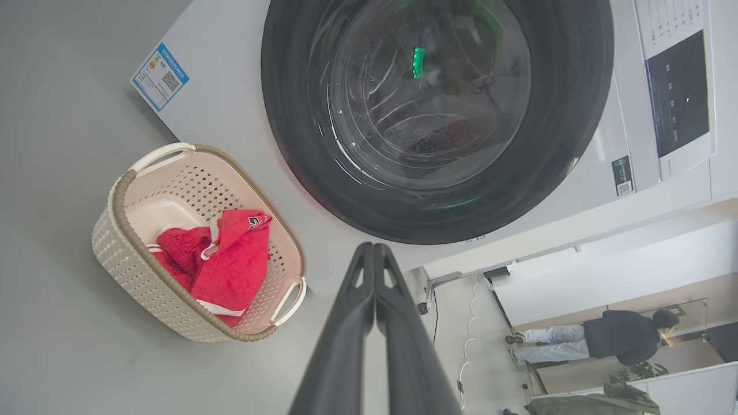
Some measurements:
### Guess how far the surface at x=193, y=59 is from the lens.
about 0.410 m

